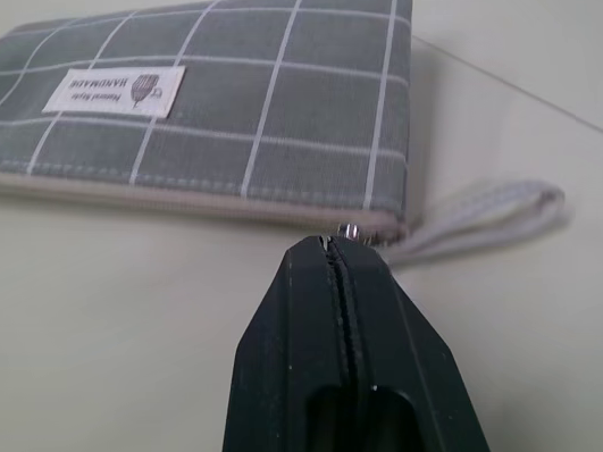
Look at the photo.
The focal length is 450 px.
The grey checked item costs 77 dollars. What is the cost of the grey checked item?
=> It costs 77 dollars.
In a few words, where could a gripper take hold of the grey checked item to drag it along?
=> By its wrist loop
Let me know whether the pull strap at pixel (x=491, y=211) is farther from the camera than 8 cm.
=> yep
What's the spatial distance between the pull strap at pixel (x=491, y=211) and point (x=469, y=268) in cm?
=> 2 cm
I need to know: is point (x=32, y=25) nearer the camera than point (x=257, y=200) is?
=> nope
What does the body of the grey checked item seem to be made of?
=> It seems to be made of woven fabric.
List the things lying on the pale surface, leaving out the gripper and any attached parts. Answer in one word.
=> Pouch
